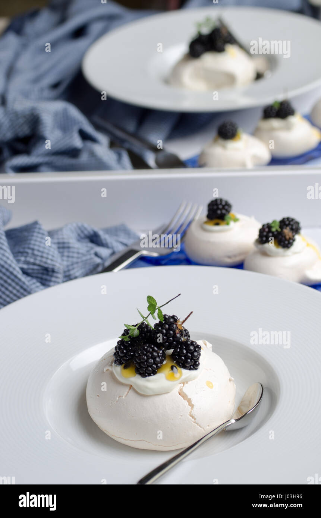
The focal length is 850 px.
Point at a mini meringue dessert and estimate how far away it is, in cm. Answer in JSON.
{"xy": [160, 386], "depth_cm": 45.8}
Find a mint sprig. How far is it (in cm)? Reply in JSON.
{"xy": [151, 312], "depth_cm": 46.7}
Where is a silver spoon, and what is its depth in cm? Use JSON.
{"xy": [234, 421], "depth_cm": 46.3}
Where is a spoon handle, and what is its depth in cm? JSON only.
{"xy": [180, 456], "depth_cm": 43.0}
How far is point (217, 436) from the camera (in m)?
0.471
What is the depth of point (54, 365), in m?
0.501
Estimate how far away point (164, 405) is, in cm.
46.1
